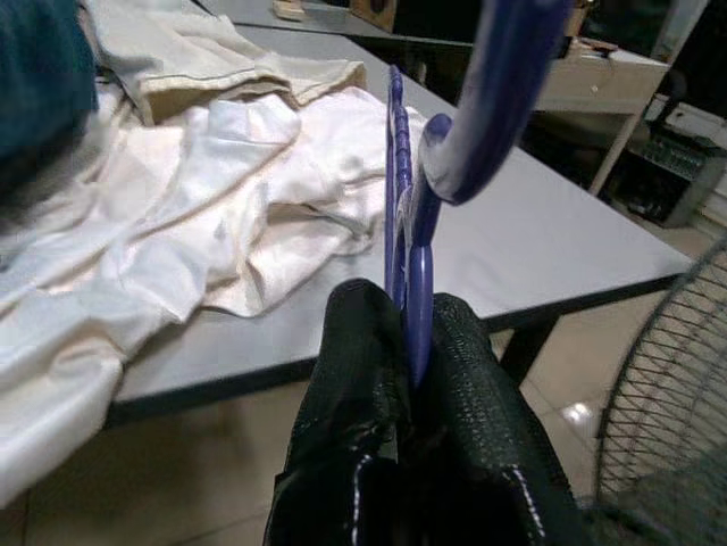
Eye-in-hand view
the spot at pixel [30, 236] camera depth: 21.5 cm
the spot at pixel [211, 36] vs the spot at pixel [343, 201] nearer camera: the spot at pixel [343, 201]
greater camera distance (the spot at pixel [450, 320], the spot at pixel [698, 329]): the spot at pixel [698, 329]
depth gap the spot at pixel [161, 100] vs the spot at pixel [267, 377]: 9.0 cm
